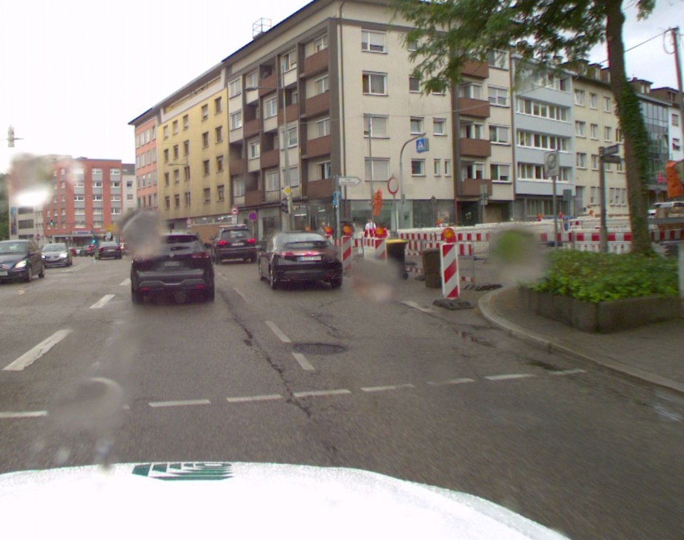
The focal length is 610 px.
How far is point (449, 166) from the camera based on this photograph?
155 feet

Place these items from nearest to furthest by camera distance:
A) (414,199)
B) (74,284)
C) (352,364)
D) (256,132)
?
(352,364)
(74,284)
(414,199)
(256,132)

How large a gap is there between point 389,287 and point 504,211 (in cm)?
3896

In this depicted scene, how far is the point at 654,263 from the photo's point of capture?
1068 centimetres

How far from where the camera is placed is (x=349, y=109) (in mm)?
41712

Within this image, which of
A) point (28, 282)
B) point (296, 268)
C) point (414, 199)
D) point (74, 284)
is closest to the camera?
point (296, 268)

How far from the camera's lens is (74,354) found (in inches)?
289

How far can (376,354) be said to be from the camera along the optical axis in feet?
25.7

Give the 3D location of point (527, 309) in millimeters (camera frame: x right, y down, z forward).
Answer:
(2776, 604, 11066)

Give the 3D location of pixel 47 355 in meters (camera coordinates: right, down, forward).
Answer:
(-3.77, 1.12, 7.19)

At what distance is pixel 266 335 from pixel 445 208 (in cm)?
3926

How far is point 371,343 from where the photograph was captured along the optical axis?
28.1 ft

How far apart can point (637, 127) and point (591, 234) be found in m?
8.53

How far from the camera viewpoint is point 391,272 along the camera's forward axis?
57.2ft

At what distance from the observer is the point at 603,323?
896cm

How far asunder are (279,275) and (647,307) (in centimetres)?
755

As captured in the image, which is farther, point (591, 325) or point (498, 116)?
point (498, 116)

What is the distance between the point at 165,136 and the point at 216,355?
66.2 meters

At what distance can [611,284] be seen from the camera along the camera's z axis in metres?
9.26

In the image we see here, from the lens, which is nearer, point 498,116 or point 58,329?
point 58,329

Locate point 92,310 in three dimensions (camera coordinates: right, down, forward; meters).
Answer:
(-4.99, 0.85, 11.44)

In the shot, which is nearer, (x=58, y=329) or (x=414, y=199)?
(x=58, y=329)

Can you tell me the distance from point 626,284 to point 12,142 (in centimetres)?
2078
